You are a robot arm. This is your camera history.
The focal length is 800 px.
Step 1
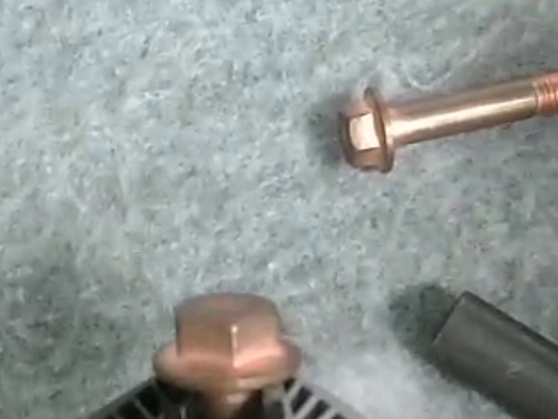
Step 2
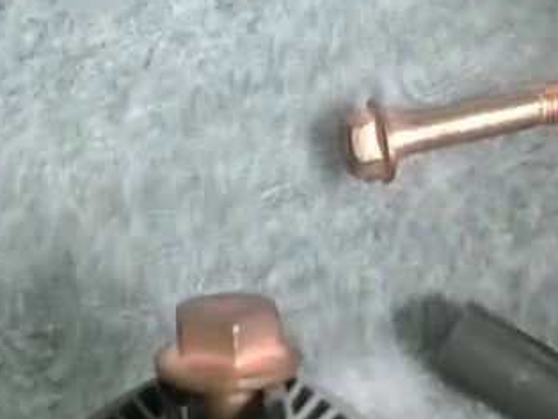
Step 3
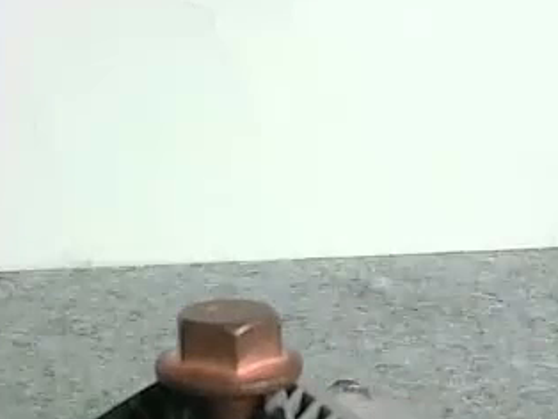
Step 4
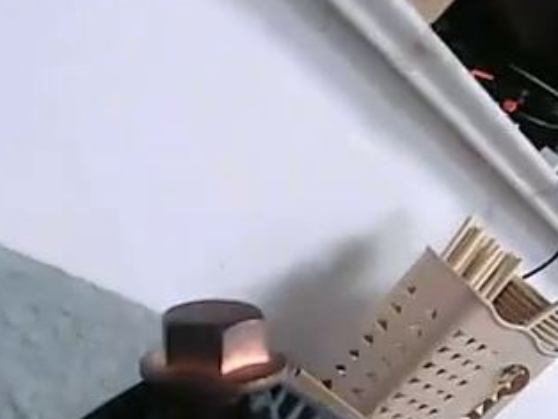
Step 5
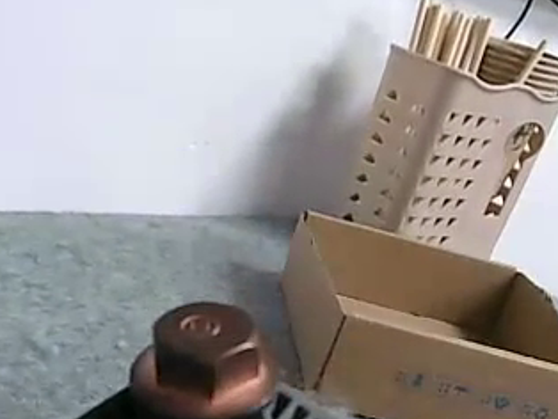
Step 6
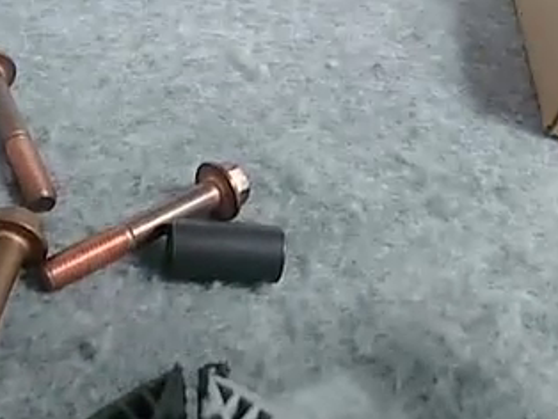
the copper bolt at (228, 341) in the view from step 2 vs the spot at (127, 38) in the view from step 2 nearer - the copper bolt at (228, 341) in the view from step 2
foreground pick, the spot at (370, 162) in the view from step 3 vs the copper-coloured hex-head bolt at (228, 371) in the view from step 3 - the copper-coloured hex-head bolt at (228, 371) in the view from step 3
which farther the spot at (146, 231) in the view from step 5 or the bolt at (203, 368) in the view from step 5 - the spot at (146, 231) in the view from step 5
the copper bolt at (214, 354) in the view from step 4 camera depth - 11.8 cm
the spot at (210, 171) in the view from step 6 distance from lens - 26.0 cm
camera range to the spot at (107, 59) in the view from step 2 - 21.7 cm
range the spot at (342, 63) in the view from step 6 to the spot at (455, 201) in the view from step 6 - 9.6 cm
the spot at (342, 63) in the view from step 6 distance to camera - 36.4 cm
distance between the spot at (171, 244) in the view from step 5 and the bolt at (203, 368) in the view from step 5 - 42.3 cm
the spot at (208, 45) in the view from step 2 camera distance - 21.6 cm
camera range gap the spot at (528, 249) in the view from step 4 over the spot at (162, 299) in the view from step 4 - 16.3 cm
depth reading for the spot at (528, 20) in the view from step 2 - 21.2 cm
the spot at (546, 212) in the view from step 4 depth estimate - 67.7 cm
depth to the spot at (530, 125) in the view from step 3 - 47.8 cm
